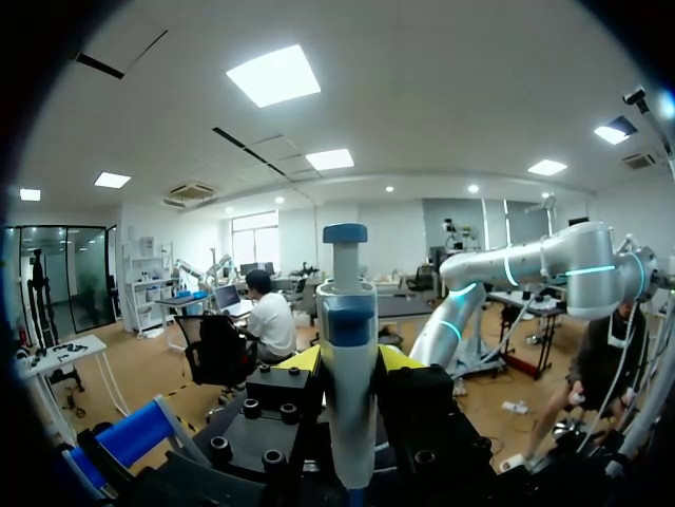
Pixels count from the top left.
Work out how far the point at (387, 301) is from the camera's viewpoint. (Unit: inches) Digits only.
88.9
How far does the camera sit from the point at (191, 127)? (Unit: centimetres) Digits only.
151.2
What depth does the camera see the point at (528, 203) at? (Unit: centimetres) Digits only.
466.0
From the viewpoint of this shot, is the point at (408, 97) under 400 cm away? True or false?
True
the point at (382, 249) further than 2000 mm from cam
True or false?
True
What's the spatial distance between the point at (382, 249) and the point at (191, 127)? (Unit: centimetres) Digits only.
450.2
